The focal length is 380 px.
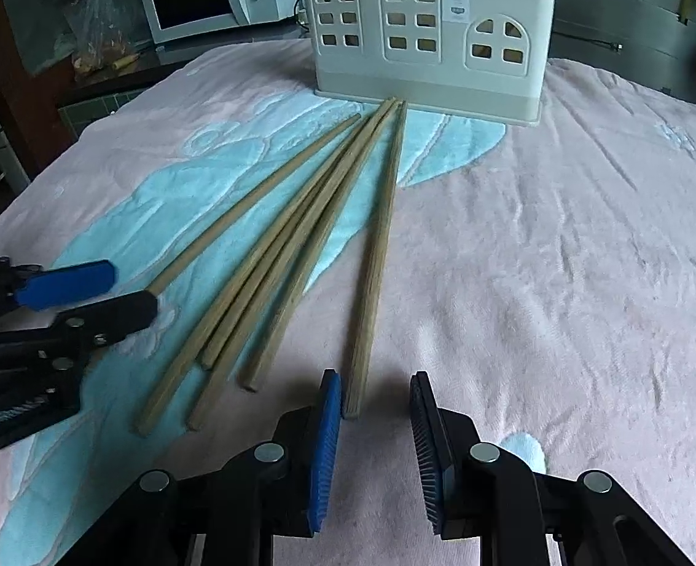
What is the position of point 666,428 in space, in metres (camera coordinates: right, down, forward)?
(0.121, 0.056, 0.098)

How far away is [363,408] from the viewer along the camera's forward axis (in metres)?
0.128

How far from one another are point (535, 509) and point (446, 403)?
67 mm

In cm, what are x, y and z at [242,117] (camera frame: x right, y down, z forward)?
(-9.3, -14.2, 29.6)

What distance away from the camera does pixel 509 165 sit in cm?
20.9

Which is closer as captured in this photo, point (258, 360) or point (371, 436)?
point (371, 436)

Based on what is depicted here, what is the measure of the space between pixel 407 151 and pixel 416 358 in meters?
0.145

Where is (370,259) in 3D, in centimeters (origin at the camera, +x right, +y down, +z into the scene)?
(1.0, -1.1, 17.0)

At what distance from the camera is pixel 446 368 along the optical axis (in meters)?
0.133

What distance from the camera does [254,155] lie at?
9.77 inches

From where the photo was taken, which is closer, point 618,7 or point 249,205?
point 249,205

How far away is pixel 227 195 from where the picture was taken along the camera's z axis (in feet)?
0.725

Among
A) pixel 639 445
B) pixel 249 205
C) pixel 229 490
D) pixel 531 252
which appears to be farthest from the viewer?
pixel 249 205

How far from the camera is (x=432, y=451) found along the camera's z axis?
0.267ft

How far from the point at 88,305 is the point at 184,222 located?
9.1 cm

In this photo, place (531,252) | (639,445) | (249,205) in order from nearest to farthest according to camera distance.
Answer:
(639,445) < (531,252) < (249,205)

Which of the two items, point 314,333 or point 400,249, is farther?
point 400,249

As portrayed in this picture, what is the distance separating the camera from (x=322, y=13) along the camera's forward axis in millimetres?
246

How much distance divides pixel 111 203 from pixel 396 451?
0.844 feet

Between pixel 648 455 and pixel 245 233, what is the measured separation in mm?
211

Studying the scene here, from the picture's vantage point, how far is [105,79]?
71.8cm

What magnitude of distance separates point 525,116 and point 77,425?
1.104 ft

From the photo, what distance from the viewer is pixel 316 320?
15.5 cm
